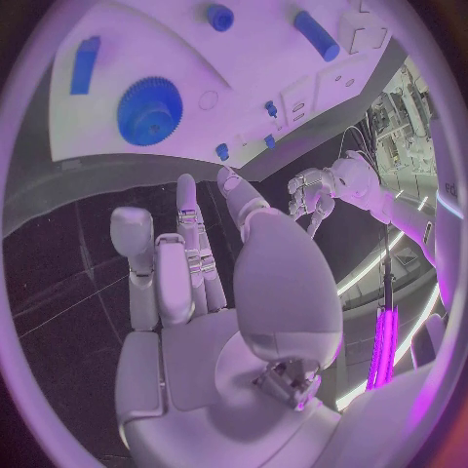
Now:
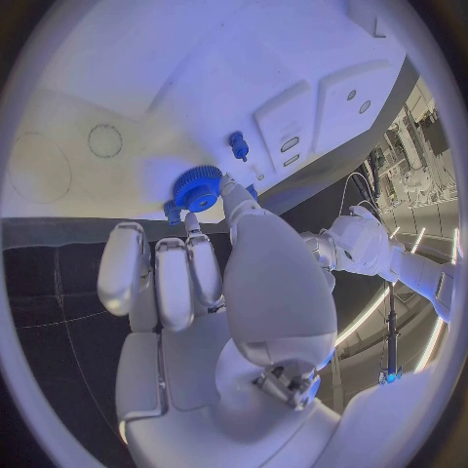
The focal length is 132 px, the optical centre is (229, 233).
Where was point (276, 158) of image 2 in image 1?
[289, 116]
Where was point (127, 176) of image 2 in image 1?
[207, 123]
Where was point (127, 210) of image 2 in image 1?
[193, 149]
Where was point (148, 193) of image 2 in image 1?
[212, 137]
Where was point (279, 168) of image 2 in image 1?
[290, 122]
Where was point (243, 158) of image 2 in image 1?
[274, 115]
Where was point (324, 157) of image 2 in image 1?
[323, 114]
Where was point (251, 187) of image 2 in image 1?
[270, 136]
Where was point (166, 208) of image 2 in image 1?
[219, 149]
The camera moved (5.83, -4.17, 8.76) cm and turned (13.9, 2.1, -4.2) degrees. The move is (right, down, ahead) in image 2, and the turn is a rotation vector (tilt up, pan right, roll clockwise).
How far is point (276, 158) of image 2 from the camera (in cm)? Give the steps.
Same point in image 1: (289, 116)
Lens distortion: too large to triangulate
Depth ≈ 14.7 cm
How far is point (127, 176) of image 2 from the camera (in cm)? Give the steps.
Same point in image 1: (207, 123)
Lens distortion: too large to triangulate
Depth ≈ 8.7 cm
